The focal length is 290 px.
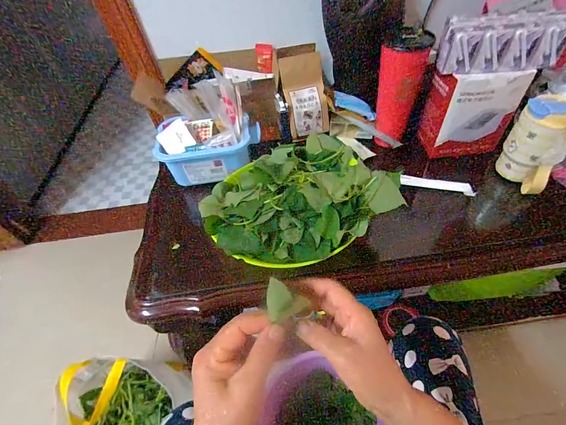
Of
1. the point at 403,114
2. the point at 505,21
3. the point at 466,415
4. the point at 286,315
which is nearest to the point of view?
the point at 286,315

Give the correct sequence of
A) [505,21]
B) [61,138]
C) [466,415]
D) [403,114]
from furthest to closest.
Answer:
[403,114] → [61,138] → [505,21] → [466,415]

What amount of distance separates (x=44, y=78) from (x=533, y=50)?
0.861 meters

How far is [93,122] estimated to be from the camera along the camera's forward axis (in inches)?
24.30

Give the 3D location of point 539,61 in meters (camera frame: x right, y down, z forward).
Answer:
(0.458, -0.269, 0.500)

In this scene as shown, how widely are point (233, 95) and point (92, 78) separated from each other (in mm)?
283

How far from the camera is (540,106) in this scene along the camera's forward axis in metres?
0.477

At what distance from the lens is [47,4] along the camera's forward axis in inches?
21.85

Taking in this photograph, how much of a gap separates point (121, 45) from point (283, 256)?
1.989 ft

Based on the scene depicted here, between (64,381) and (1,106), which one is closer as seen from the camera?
(1,106)

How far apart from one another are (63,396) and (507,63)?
1113 mm

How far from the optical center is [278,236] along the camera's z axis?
17.33 inches

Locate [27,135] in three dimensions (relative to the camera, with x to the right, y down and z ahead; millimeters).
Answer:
(-420, -127, 512)

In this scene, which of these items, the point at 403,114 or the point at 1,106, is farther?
the point at 403,114

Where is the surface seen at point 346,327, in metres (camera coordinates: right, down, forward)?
(0.064, 0.115, 0.289)

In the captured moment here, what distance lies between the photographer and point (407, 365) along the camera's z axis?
445 mm

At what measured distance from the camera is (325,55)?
0.784 meters

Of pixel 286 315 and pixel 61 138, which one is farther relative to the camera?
pixel 61 138

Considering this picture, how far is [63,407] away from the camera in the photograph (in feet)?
2.166

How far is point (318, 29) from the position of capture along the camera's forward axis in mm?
760

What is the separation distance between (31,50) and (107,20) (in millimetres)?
179

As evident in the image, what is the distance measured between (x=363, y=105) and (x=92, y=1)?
1.967 feet

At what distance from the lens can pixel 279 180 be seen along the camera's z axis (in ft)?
1.559
